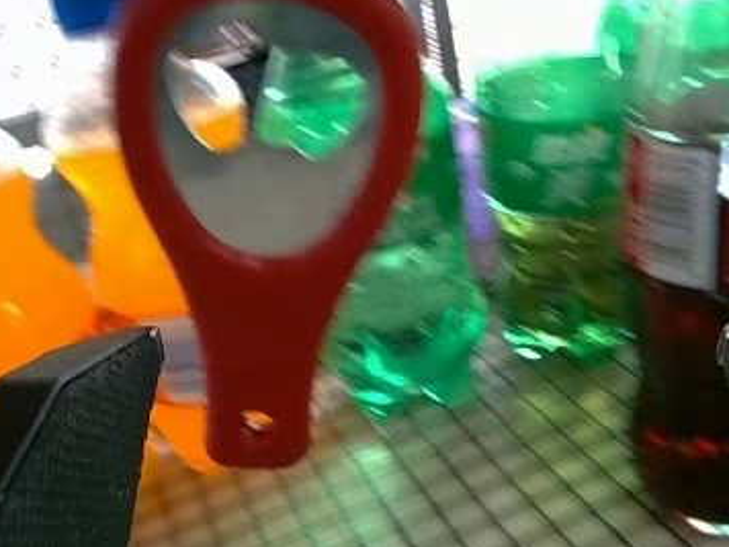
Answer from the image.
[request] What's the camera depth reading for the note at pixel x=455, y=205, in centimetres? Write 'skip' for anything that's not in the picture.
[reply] skip
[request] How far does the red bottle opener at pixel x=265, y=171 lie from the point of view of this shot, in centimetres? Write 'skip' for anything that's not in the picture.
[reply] 15.6
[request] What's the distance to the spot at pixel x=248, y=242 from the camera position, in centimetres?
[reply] 15.7
